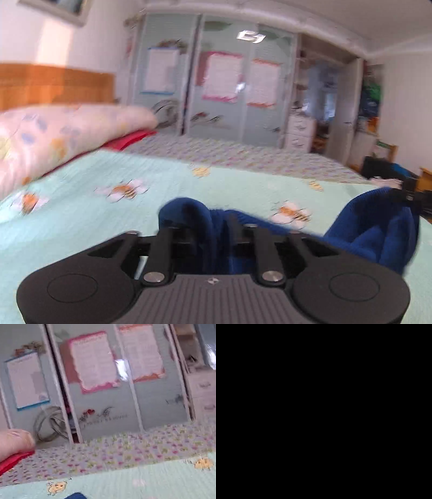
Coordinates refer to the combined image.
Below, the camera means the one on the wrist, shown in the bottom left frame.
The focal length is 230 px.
Taking depth into account, the surface at (120, 396) and the wardrobe @ (93, 363) are 0.45 m apart.
From where the picture was taken, the surface at (45, 396) is about 2.56 m away.
The distance between the lens and the wardrobe @ (93, 363) is 2.49 m.
distance from the surface at (45, 396) to the surface at (72, 340) is roughly 0.70 m
Comparing how far the surface at (188, 483) and the surface at (72, 340) are from the camera, the nearer is the surface at (188, 483).
